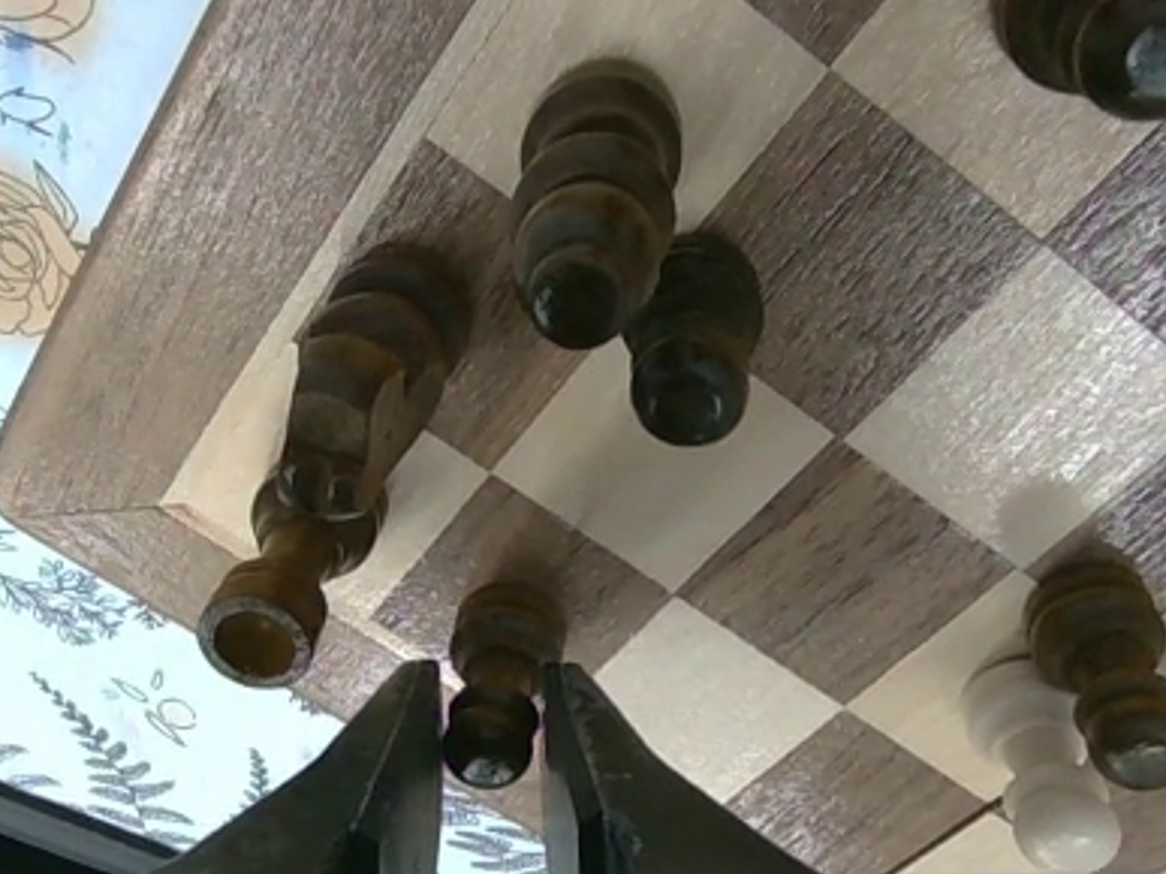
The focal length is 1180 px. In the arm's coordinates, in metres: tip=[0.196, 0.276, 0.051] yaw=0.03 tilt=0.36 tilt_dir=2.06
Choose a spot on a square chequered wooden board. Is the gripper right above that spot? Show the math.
Square chequered wooden board: at (1059, 320)
Going straight down, the gripper lands at: (483, 696)
Offset right in the image ≈ 0.061 m
Offset up in the image ≈ 0.047 m
Image right, in the arm's axes = (cos(yaw), sin(yaw)) = (cos(0.03), sin(0.03)) = (1.000, 0.030)
Image up, in the arm's axes = (-sin(yaw), cos(yaw)) = (-0.030, 1.000)
Move = offset right × image right + offset up × image up = 0.061 × (1.000, 0.030) + 0.047 × (-0.030, 1.000) = (0.060, 0.049) m
Goal = tip + move = (0.196, 0.276) + (0.060, 0.049) = (0.256, 0.325) m
Length of the move = √(0.060² + 0.049²) = 0.077 m
Lined up (within 0.02 m)? 0.077 ≥ 0.02, so no
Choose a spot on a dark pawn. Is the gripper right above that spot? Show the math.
Dark pawn: at (1110, 19)
Going straight down, the gripper lands at: (483, 696)
Offset right in the image ≈ 0.052 m
Offset up in the image ≈ 0.081 m
Image right, in the arm's axes = (cos(yaw), sin(yaw)) = (cos(0.03), sin(0.03)) = (1.000, 0.030)
Image up, in the arm's axes = (-sin(yaw), cos(yaw)) = (-0.030, 1.000)
Move = offset right × image right + offset up × image up = 0.052 × (1.000, 0.030) + 0.081 × (-0.030, 1.000) = (0.050, 0.083) m
Goal = tip + move = (0.196, 0.276) + (0.050, 0.083) = (0.246, 0.359) m
Length of the move = √(0.050² + 0.083²) = 0.097 m
Lined up (within 0.02 m)? 0.097 ≥ 0.02, so no
